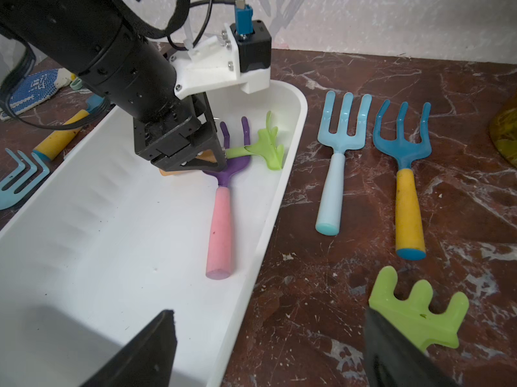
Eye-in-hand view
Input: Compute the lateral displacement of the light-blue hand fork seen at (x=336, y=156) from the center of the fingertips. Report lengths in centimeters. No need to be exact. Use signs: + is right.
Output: +9
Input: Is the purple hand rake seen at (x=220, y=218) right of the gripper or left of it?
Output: left
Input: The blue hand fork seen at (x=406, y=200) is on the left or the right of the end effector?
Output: right
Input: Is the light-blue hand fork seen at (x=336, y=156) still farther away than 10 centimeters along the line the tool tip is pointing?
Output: Yes
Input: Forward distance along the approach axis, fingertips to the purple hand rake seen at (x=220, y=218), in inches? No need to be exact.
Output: 6
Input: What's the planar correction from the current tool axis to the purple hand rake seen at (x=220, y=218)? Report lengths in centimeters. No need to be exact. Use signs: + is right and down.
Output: [-5, +5]
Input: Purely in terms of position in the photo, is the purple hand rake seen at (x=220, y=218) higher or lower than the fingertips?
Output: Higher
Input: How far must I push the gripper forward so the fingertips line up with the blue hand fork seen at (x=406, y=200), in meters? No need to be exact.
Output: 0.15
